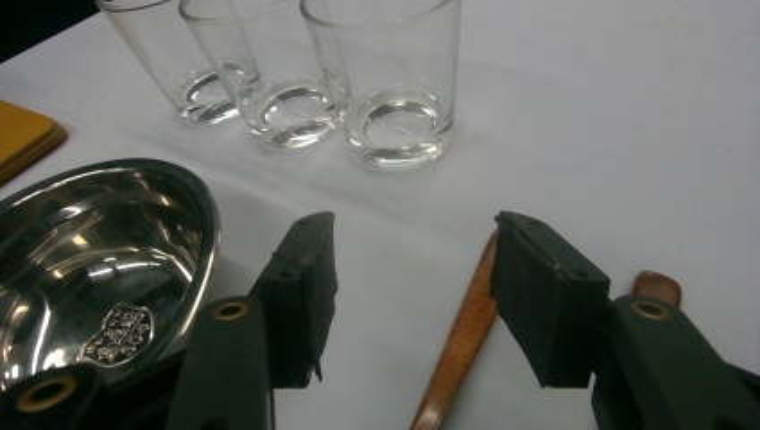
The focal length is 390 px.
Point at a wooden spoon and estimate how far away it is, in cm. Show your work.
Pixel: (461, 334)
Edges: (452, 329), (482, 342)
Apparent span = √((482 − 452)² + (342 − 329)²) = 33 px
True span ≈ 1.2 cm
Distance = focal length × true span / apparent span = 390 × 1.2 / 33 = 14.2 cm
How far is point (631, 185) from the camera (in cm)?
19.0
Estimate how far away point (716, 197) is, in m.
0.179
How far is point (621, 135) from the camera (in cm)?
21.1
